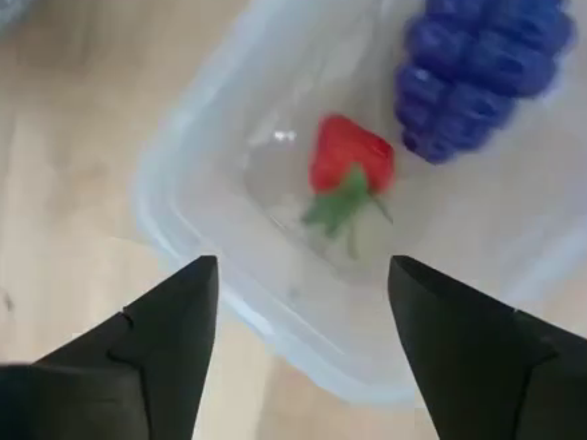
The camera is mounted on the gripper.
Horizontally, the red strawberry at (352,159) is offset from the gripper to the right.
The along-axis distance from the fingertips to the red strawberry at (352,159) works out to 56 mm.
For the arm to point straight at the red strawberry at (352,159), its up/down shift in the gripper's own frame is 17 mm up.
